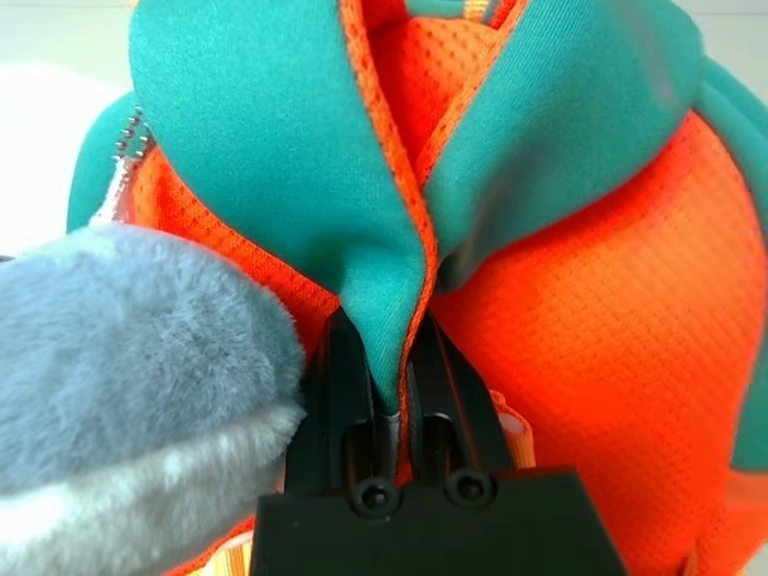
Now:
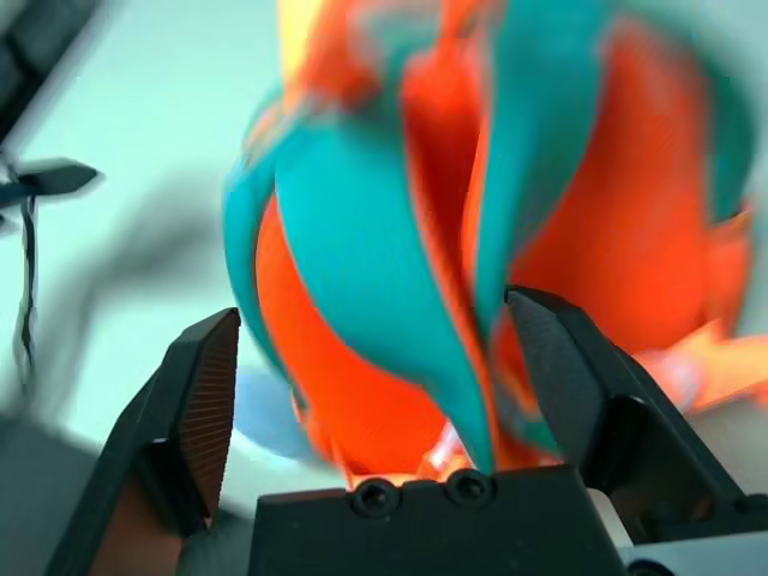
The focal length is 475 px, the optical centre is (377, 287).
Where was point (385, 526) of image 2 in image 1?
on the gripper
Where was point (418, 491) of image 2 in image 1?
on the gripper
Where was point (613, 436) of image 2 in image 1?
on the gripper
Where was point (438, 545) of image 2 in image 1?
on the gripper
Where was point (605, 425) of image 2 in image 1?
on the gripper
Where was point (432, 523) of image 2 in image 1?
on the gripper
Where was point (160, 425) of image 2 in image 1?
on the gripper
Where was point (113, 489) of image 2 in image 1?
on the gripper
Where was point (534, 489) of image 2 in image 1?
on the gripper
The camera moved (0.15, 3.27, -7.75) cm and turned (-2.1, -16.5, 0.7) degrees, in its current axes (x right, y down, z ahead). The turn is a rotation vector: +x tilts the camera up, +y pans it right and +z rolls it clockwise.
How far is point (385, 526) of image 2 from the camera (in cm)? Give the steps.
Match in image 1: it moves with the camera, so can't triangulate
Depth ≈ 5.7 cm
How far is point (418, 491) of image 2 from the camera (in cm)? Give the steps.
Match in image 1: it moves with the camera, so can't triangulate
Depth ≈ 6.2 cm
